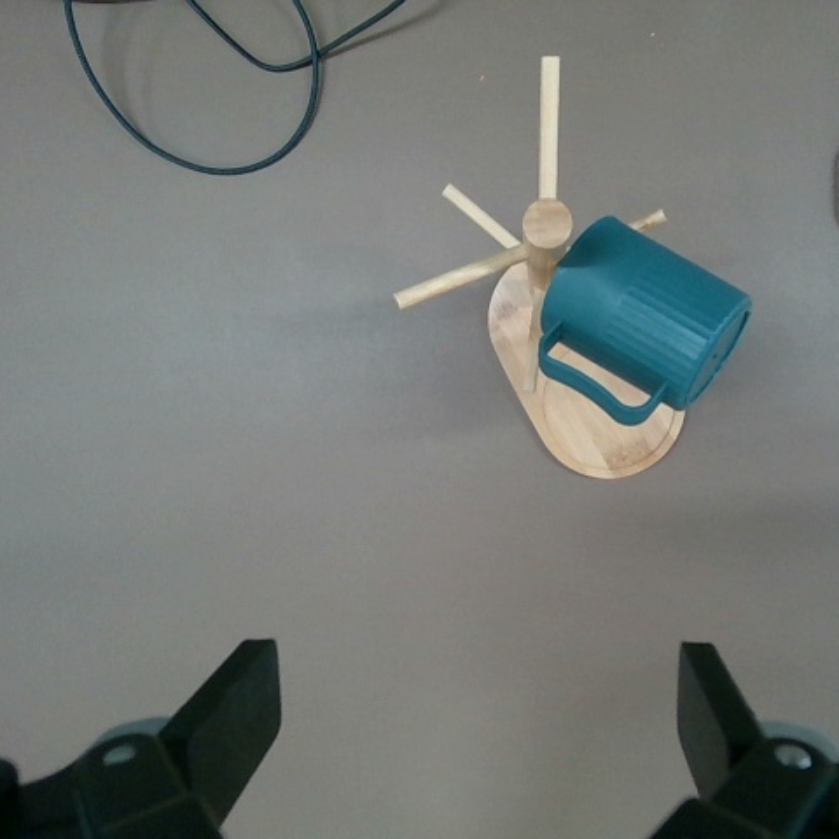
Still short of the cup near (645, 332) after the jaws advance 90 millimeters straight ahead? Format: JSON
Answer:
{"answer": true}
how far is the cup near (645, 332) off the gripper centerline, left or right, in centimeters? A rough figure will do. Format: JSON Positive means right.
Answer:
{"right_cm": 8}
